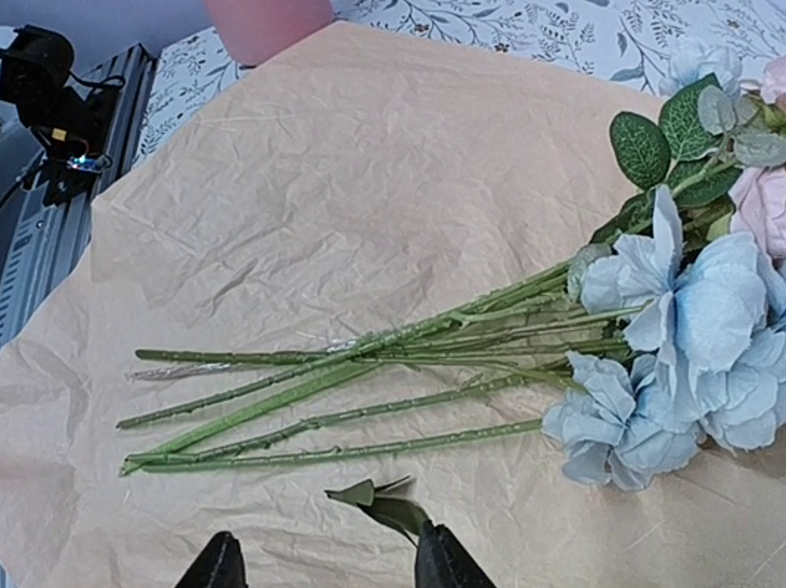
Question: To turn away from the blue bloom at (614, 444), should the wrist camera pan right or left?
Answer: left

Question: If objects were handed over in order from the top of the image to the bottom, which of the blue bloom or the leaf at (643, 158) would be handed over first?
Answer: the leaf

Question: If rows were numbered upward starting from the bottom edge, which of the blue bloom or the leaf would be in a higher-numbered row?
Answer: the leaf

